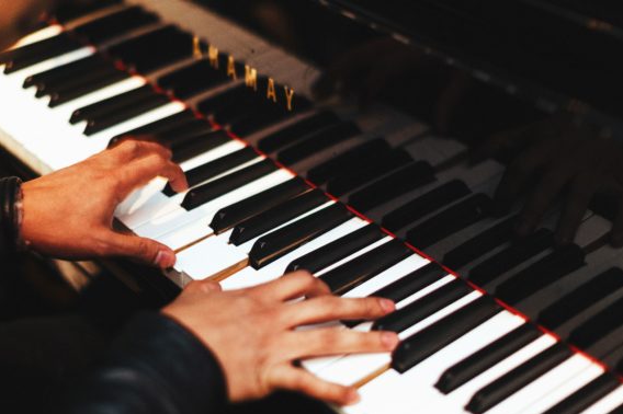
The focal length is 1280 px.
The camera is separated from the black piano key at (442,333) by 927 mm.
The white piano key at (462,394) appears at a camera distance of 892 mm.
